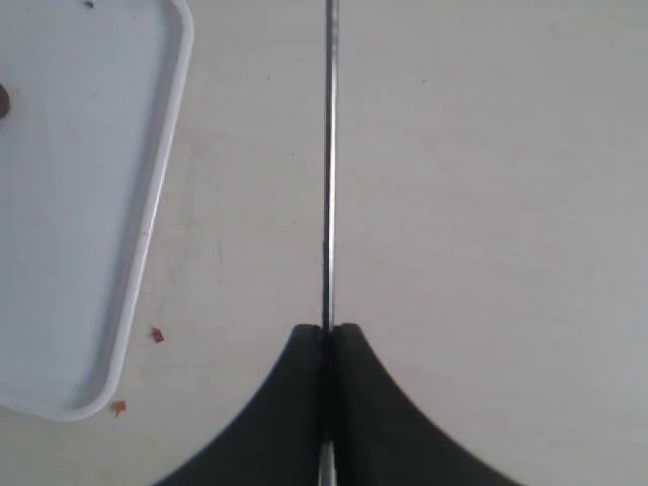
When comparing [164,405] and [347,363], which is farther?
[164,405]

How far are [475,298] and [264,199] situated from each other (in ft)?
0.432

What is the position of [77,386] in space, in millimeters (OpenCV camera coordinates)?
(-144, 96, 296)

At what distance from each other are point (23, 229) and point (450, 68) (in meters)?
0.267

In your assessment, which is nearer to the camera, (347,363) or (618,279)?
(347,363)

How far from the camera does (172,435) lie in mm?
292

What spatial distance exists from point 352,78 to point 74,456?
275mm

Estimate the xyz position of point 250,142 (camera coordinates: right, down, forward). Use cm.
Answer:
(-4.2, -4.7, 29.2)

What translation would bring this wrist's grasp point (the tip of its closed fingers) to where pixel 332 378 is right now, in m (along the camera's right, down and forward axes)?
(0.001, -0.001, -0.016)

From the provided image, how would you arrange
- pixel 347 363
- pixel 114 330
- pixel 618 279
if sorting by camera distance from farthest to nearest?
pixel 114 330 > pixel 618 279 > pixel 347 363

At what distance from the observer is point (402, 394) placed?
0.282 feet

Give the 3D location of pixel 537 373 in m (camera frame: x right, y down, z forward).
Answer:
(0.118, 0.082, 0.276)

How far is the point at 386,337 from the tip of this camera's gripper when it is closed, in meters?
0.169

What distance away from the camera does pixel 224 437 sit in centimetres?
7.2

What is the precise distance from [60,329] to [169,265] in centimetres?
7.5

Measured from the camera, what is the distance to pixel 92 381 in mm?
295

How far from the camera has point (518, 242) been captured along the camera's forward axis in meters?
0.278

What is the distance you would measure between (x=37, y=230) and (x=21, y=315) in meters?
0.051

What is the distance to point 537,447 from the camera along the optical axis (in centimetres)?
27.5

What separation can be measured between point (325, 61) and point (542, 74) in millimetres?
122

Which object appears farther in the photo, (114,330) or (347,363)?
(114,330)

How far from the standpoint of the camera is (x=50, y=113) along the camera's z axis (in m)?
0.301

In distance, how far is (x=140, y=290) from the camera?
0.295m

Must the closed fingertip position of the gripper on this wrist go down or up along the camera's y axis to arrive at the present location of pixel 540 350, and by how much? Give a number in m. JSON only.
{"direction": "down", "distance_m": 0.036}

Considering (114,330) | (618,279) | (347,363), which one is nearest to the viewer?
(347,363)

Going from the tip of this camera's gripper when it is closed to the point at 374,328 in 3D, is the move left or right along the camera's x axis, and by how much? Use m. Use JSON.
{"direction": "right", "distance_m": 0.028}

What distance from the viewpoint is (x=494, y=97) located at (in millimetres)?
282
